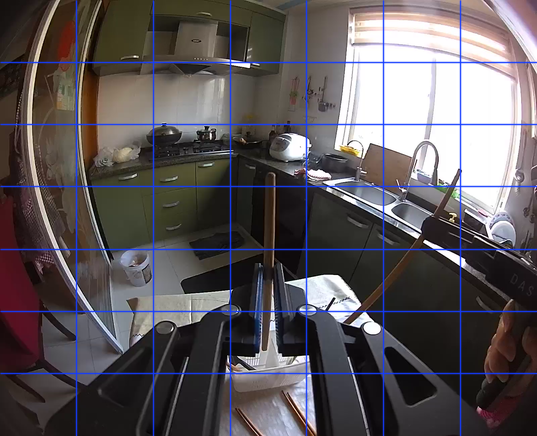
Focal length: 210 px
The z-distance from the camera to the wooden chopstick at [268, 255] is 0.128 metres.
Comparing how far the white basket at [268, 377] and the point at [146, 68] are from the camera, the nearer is the white basket at [268, 377].
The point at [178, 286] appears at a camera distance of 1.403 metres.
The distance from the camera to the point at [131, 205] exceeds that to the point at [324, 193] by 0.285 metres.
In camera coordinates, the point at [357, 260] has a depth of 1.023 metres.
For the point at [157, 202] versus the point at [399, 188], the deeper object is the point at [157, 202].
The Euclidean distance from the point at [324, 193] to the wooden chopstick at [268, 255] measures 1.055 metres.
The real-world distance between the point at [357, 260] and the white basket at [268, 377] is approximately 0.915 metres.
